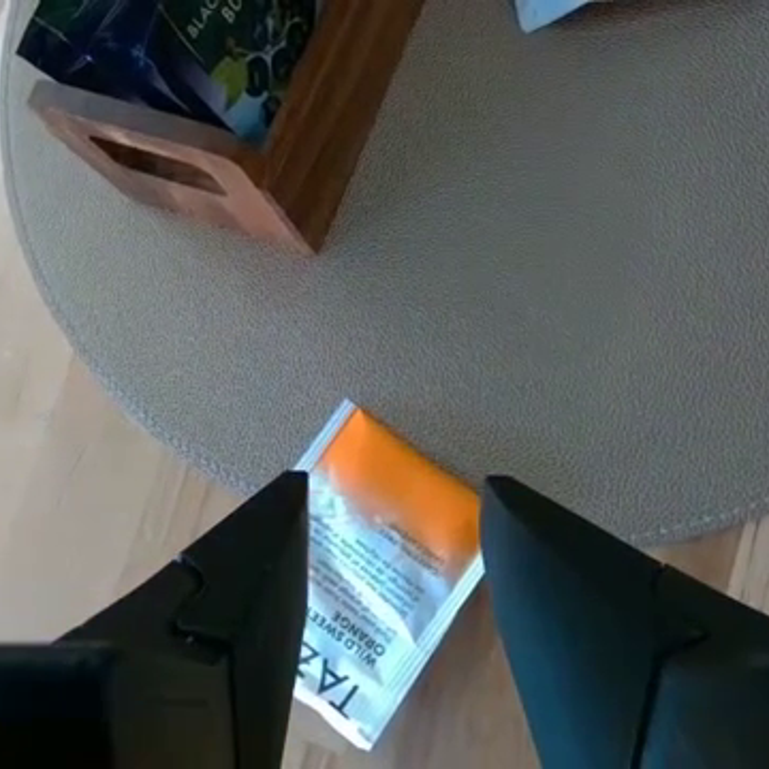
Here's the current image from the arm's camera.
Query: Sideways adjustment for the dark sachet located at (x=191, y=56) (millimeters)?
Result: 51 mm to the left
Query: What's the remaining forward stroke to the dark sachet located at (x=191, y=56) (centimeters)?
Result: Roughly 10.6 cm
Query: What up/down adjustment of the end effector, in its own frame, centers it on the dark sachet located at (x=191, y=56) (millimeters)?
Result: 76 mm up
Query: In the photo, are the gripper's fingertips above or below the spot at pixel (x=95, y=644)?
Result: Above
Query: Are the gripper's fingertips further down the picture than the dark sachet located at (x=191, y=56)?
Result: Yes
